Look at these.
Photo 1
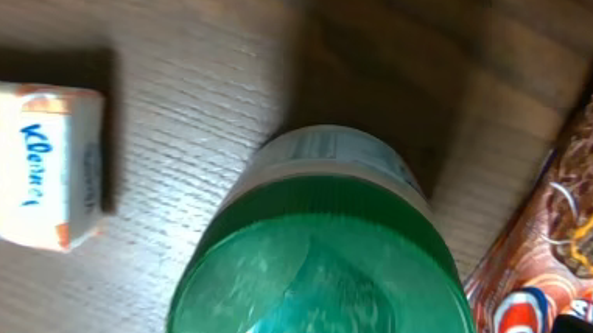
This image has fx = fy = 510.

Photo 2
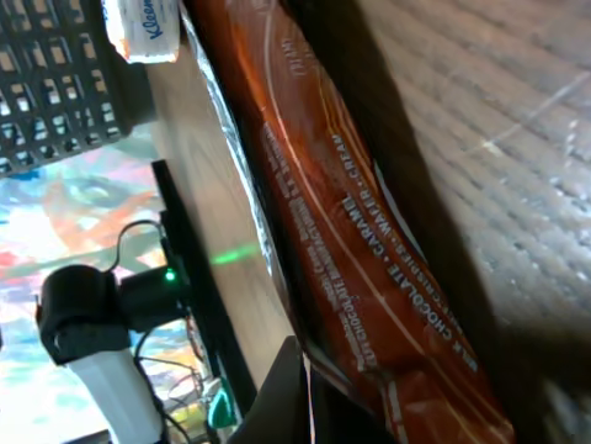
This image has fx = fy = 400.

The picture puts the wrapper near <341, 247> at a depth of 8 cm.
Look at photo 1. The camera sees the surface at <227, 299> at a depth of 10 cm.
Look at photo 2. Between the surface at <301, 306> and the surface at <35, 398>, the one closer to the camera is the surface at <301, 306>.
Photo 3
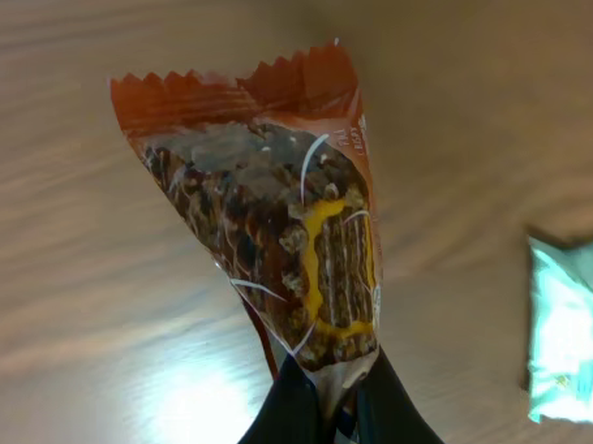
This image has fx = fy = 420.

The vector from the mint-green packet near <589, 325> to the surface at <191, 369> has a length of 26 cm.
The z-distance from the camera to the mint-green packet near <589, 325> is 26 cm.
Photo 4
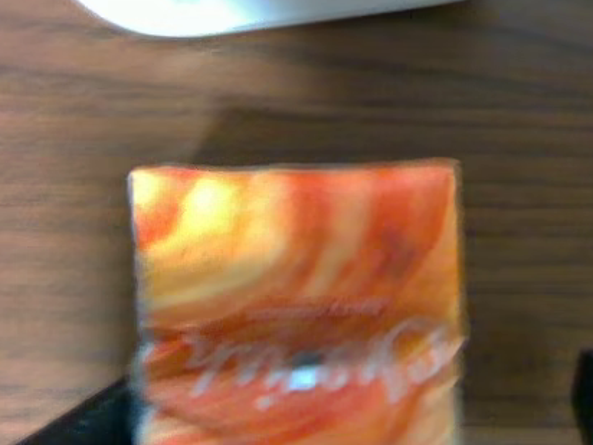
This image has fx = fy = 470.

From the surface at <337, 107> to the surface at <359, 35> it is 2 cm.
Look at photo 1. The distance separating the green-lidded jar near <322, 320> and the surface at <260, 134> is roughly 9 cm.
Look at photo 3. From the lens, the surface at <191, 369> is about 28 cm away.
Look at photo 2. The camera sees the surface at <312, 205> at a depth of 8 cm.
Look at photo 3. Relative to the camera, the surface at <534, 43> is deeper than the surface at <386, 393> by 21 cm.
